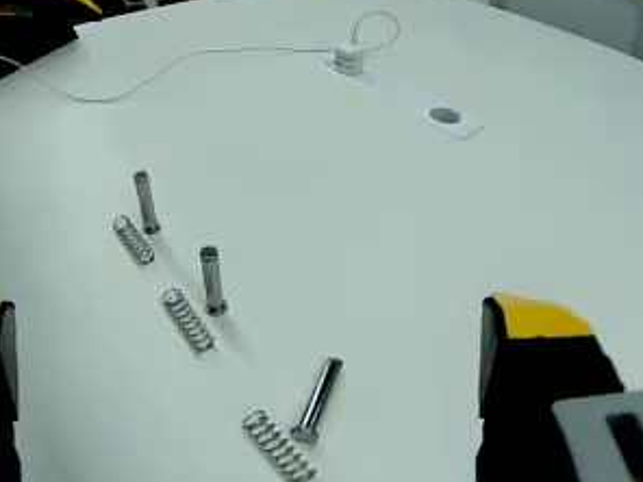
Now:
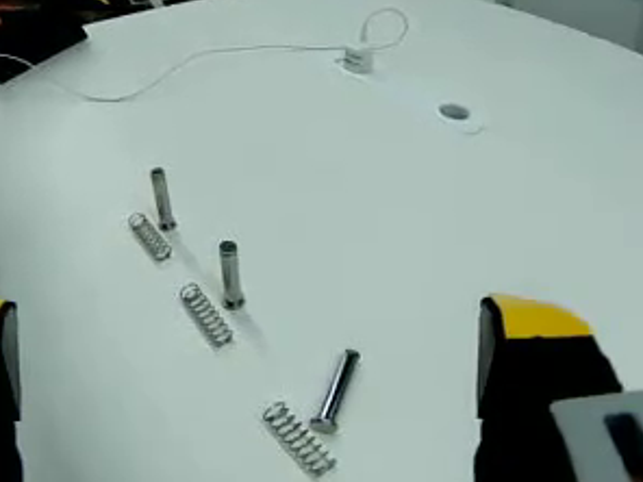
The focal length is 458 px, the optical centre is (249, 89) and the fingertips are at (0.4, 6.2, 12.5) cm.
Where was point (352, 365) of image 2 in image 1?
[334, 373]
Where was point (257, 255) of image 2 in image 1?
[241, 259]
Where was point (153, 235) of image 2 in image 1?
[136, 239]
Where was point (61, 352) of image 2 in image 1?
[58, 353]
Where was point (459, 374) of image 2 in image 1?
[447, 381]
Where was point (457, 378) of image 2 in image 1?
[444, 386]
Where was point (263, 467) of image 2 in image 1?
[246, 476]
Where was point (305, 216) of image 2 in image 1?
[291, 220]
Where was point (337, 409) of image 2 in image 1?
[319, 418]
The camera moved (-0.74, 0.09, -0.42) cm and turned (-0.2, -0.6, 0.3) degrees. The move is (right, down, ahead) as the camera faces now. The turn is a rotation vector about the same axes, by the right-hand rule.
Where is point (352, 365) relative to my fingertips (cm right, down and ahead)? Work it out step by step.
Match in image 1: (334, 373)
Lens distortion: too large to triangulate
Depth by eye ≈ 24.3 cm
Right of the camera ≈ 6.4 cm
Down from the camera ≈ 17.2 cm
From the fingertips = (right, down, depth) − fingertips = (6.4, 17.2, 24.3) − (0.4, 6.2, 12.5) = (6.0, 11.0, 11.8) cm
Would the fingertips close on that exact spot? no
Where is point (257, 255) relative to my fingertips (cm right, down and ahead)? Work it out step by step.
Match in image 1: (241, 259)
Lens distortion: small
With the camera's turn undone = (241, 259) rotated by (0.2, 0.6, -0.3) degrees = (247, 257)
Disparity in x = 247 − 257 = -10 px
Pixels from centre = 247 − 249 = -2 px
Depth = (focal length × move right − pixels from centre × move ahead) / disparity = (458 × (-0.74) − (-2) × (-0.42)) / (-10) = (-338.92 − 0.84) / (-10) = -339.76 / (-10) = 34.0 cm
Right of the camera ≈ 0.6 cm
Down from the camera ≈ 12.9 cm
From the fingertips = (right, down, depth) − fingertips = (0.6, 12.9, 34.0) − (0.4, 6.2, 12.5) = (0.2, 6.7, 21.5) cm
Would the fingertips close on that exact spot? no
